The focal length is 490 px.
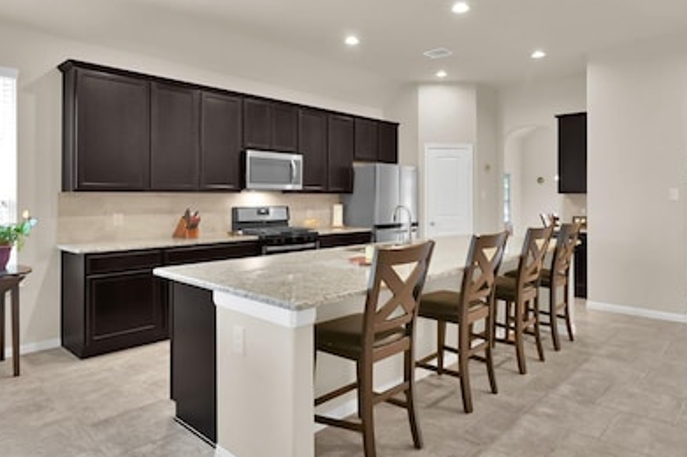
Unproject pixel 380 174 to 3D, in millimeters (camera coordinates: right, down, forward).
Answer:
(497, -704, 6213)

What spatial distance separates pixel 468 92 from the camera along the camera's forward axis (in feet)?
22.4

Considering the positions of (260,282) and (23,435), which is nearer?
(260,282)

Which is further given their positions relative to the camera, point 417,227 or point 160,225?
point 417,227

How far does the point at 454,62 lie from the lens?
585 cm

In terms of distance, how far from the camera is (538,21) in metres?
4.38

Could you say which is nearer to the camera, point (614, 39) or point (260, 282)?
point (260, 282)

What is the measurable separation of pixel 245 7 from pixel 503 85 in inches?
174

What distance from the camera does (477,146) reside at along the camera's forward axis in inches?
271

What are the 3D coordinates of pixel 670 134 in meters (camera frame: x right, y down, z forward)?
(3.37, -0.97, 4.69)

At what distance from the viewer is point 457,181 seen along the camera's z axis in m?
6.83

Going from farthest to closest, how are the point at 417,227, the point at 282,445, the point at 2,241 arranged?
the point at 417,227, the point at 2,241, the point at 282,445

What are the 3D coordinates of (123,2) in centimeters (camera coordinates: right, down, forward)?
(-182, -190, 411)

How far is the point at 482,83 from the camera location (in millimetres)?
6917

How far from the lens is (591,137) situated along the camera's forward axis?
5284 mm

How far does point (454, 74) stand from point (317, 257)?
424 cm

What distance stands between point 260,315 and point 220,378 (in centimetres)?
53

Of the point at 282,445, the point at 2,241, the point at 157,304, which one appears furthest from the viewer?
the point at 157,304

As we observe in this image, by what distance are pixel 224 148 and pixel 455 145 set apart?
334 cm

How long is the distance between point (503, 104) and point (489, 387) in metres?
5.32

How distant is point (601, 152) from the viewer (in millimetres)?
5207

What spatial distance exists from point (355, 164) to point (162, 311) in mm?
3143

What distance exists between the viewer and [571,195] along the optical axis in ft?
20.9
